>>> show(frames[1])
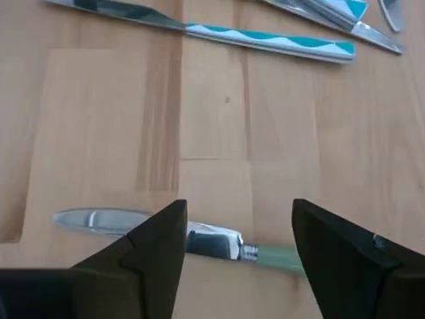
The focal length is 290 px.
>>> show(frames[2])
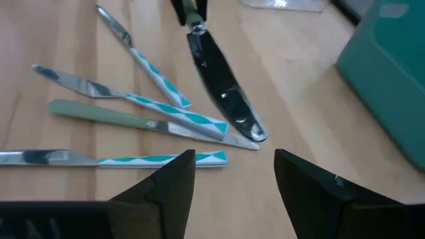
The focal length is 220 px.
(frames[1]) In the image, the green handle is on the right.
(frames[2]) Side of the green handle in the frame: left.
